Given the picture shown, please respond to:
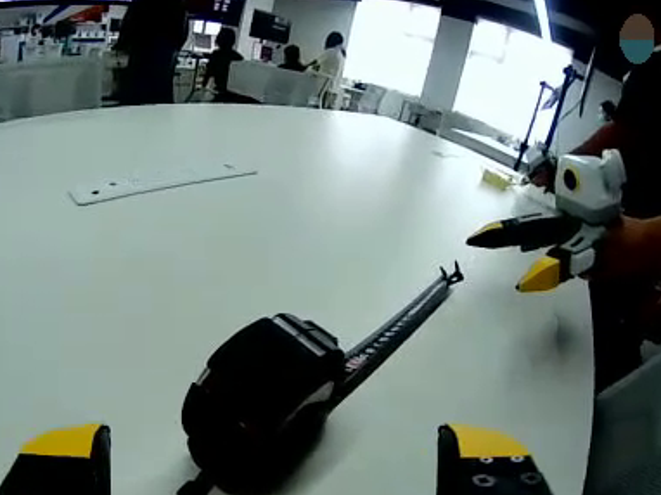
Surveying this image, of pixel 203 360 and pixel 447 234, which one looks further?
pixel 447 234

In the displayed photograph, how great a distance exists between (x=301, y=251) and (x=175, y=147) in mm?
378

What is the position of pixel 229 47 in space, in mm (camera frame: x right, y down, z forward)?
(-842, -1776, 2774)

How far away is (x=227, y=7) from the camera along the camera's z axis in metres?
2.978

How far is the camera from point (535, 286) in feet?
0.976

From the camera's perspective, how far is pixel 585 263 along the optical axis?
0.316m

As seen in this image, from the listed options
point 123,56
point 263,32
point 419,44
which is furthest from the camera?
point 419,44

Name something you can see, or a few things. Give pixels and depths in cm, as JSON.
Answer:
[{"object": "power strip", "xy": [163, 182], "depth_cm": 46.0}, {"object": "case", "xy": [263, 397], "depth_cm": 13.7}]

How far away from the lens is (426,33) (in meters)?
5.102

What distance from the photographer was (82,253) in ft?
0.926

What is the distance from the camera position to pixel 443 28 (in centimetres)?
493.2

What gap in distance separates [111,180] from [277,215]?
0.785 feet

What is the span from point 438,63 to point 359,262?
5831 mm

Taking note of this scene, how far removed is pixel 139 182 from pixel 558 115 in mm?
2156

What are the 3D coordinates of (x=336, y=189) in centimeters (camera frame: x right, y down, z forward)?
(1.1, -9.7, 60.7)

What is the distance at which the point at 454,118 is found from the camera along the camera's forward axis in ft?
16.596

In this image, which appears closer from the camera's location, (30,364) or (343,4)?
(30,364)

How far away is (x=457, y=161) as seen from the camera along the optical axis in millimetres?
1274
